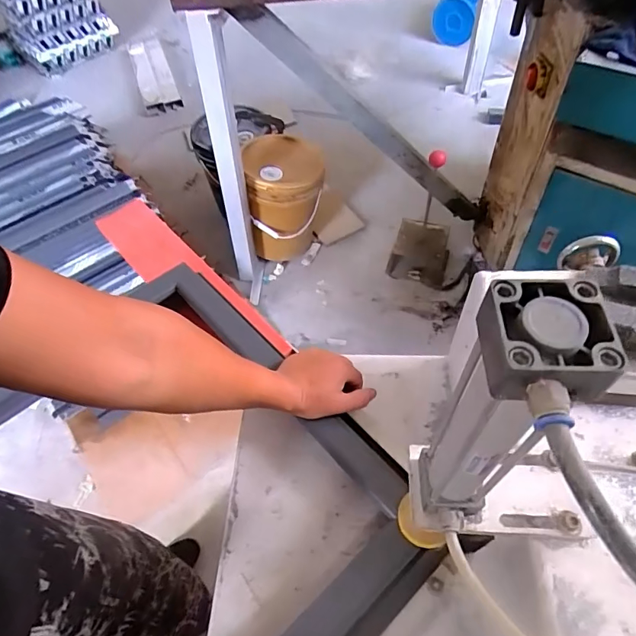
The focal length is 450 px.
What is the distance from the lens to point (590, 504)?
156 millimetres

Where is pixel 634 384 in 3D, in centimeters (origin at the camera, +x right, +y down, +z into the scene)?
(28.4, 6.0, 40.4)

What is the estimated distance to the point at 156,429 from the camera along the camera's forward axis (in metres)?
1.439

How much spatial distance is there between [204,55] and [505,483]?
1.162 m

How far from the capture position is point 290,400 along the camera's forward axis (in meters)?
0.514

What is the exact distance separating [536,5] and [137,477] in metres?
1.637

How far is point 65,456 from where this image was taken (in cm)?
142.4

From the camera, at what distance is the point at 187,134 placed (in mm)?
2456

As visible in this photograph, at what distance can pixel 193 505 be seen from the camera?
1.324 meters

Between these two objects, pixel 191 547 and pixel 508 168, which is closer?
pixel 191 547

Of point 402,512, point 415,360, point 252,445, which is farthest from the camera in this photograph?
point 415,360

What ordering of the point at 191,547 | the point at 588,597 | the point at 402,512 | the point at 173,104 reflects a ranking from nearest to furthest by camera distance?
the point at 588,597
the point at 402,512
the point at 191,547
the point at 173,104

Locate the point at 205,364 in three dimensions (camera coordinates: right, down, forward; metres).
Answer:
(-0.097, 0.040, 0.387)

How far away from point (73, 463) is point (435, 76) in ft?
8.355

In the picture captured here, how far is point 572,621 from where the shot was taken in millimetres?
330

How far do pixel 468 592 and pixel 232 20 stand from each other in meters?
1.264

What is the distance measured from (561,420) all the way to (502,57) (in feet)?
8.700

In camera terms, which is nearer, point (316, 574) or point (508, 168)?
point (316, 574)

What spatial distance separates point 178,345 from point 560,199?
108.7cm

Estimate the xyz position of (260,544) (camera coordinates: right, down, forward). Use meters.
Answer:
(-0.070, 0.277, 0.551)

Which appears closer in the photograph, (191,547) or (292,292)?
(191,547)

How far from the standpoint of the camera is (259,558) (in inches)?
21.37

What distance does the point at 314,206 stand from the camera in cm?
159.4
